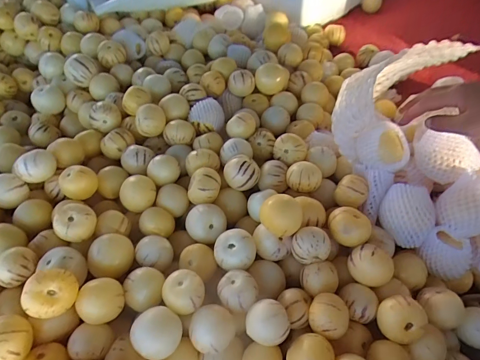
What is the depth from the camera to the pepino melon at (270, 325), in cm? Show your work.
Opposite edges: (267, 298), (267, 346)
Real size across the line of sight ~ 5.8 cm
Size in the image = 346 - 298 = 48 px
Focal length ~ 340 px
Distance from the camera = focal length * real size / size in the image = 340 * 5.8 / 48 = 41.1 cm
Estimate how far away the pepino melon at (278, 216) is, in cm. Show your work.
Opposite edges: (281, 193), (281, 237)
Real size across the line of sight ~ 6.1 cm
Size in the image = 237 - 193 = 44 px
Distance from the camera = focal length * real size / size in the image = 340 * 6.1 / 44 = 47.1 cm
